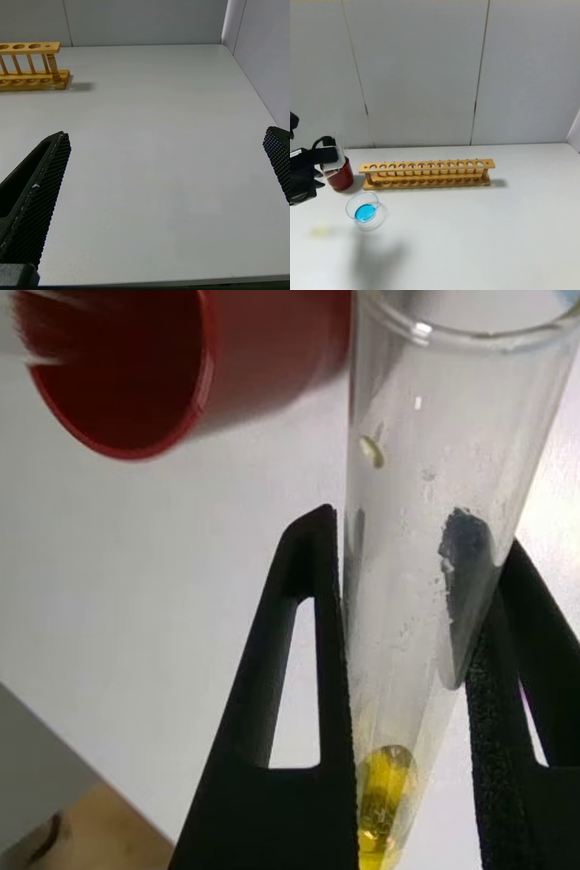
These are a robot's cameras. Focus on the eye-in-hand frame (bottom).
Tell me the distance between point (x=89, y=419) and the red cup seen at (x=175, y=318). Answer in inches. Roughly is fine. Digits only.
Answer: 2
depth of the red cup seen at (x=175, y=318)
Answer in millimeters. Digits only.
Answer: 278
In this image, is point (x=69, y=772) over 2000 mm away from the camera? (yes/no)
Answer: No
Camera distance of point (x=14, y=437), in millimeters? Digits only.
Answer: 423
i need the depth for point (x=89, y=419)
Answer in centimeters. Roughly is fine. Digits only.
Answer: 25
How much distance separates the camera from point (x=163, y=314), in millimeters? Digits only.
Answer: 272
